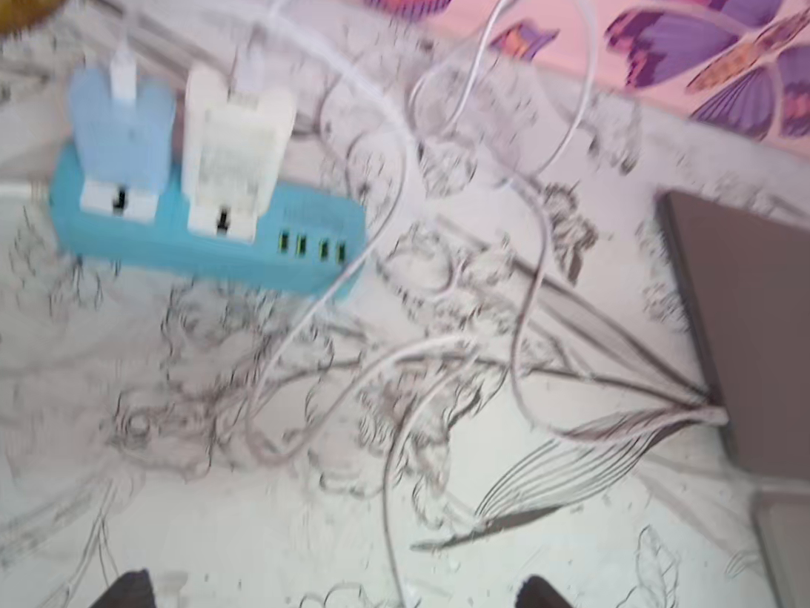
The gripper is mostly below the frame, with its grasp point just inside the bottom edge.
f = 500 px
Input: lateral delta fingertips to the blue power strip
Tell me briefly.
Output: Roughly 6.7 cm left for the blue power strip.
Input: Figure out the three-component gripper-frame offset to the laptop charger. Answer in a sentence.
Output: You'd move 4.4 cm left, 5.3 cm up and 17.0 cm forward.
Input: How far must the end effector travel sideways and vertically to aim directly at the pale blue adapter? Answer in a sentence.
Output: Translate 9.3 cm left and 5.9 cm up.
Input: how far in front of the tool tip is the blue power strip, along the approach
Tell me briefly.
Output: About 17.4 cm along the axis.
Input: Along the gripper's pointing direction, how far is the fingertip plane from the pale blue adapter? Tell me briefly.
Output: 16.6 cm forward.
